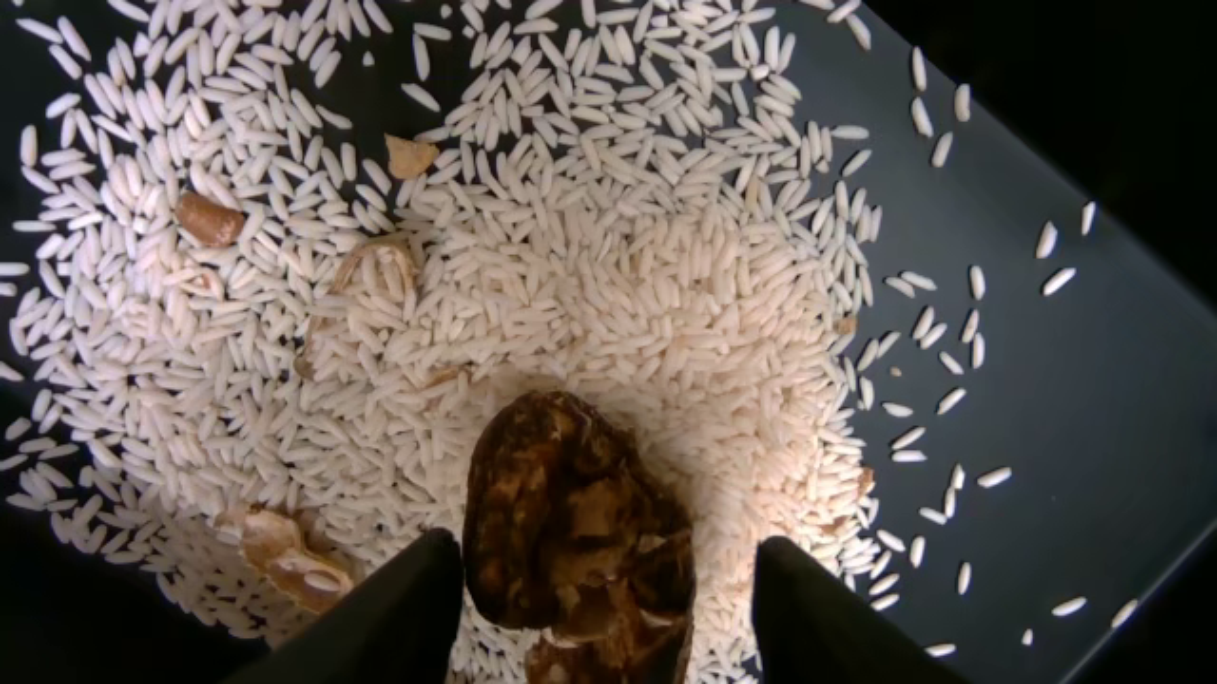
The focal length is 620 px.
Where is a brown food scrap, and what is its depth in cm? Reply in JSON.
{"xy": [213, 221], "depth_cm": 10.4}
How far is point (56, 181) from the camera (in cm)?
10.3
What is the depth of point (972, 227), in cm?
11.2
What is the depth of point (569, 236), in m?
0.108
